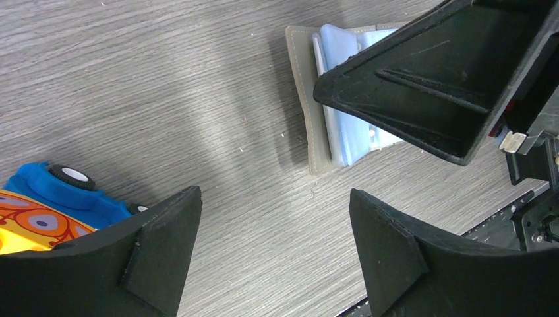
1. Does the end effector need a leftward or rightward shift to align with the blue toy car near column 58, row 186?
left
